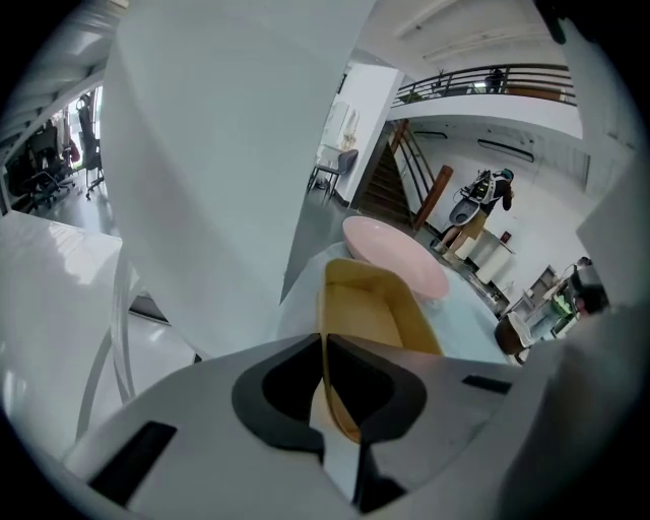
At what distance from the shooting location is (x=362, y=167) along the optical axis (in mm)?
1860

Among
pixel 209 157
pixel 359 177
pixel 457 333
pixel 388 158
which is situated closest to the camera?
pixel 209 157

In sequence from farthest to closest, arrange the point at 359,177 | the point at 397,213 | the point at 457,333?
the point at 397,213 → the point at 359,177 → the point at 457,333

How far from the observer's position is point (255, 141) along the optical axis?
0.286 feet

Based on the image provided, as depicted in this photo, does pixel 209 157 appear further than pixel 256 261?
No

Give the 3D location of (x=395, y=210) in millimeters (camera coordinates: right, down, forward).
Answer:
(1313, -894, 2620)

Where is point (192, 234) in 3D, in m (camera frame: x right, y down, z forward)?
(-0.128, -0.024, 0.122)

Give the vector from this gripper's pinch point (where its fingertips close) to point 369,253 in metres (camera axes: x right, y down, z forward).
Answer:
(0.085, -0.065, 0.200)

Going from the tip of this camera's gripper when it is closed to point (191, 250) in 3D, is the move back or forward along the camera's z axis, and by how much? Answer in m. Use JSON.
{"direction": "forward", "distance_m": 0.022}

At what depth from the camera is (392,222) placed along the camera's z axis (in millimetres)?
2410

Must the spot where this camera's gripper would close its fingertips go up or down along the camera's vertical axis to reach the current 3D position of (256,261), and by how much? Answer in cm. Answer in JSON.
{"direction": "up", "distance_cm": 5.1}

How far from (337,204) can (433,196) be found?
168.0 centimetres

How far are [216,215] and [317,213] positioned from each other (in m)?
1.647

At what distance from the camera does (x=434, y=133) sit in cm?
271.8

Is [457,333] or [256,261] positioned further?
[457,333]

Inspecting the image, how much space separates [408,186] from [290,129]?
4.295m

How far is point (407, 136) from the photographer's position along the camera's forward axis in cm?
293.4

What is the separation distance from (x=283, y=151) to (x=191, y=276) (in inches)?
6.91

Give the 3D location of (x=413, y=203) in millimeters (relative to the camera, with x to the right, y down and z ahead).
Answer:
(2194, -1363, 3344)

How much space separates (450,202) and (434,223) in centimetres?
65.5

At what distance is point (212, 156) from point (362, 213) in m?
2.273

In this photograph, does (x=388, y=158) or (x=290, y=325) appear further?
(x=388, y=158)

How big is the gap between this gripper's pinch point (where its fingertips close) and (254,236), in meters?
0.108

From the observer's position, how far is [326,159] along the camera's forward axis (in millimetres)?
2233

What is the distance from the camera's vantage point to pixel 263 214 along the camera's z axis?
0.124 meters

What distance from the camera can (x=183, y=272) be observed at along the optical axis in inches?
5.82

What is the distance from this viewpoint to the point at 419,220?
248.3 cm
